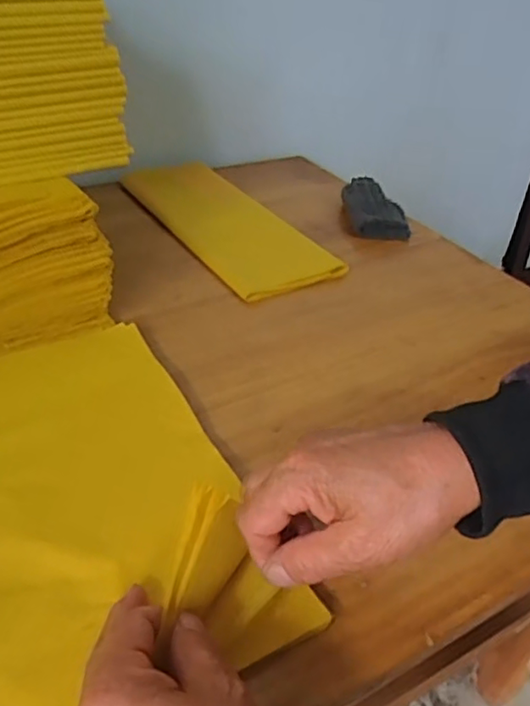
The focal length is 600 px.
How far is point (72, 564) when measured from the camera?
1.057 feet

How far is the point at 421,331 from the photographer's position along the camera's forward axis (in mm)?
536

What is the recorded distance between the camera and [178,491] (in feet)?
1.194

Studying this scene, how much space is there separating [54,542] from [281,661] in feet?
0.454

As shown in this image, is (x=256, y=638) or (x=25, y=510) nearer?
(x=256, y=638)

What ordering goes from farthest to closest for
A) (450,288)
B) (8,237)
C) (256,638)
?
(450,288) → (8,237) → (256,638)

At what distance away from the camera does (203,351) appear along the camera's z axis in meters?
0.502

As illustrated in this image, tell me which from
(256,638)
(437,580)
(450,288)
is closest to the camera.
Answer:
(256,638)

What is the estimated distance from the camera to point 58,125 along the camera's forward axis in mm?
462

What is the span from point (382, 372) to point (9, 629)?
12.50 inches

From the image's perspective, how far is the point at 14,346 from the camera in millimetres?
479

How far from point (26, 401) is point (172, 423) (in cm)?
10.5

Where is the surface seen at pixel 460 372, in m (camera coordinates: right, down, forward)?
(0.160, 0.016, 0.495)

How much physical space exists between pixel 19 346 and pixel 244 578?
276 millimetres

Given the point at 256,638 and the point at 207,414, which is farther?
the point at 207,414

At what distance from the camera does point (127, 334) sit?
1.608ft

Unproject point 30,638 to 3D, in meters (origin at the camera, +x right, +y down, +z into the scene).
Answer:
(-0.114, 0.139, 0.290)

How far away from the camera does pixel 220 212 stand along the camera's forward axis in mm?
688

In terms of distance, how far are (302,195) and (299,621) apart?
57.9cm

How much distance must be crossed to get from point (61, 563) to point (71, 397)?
0.138 m

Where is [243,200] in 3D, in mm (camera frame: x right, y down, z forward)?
(-25, -180, 715)

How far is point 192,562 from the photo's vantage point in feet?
0.948
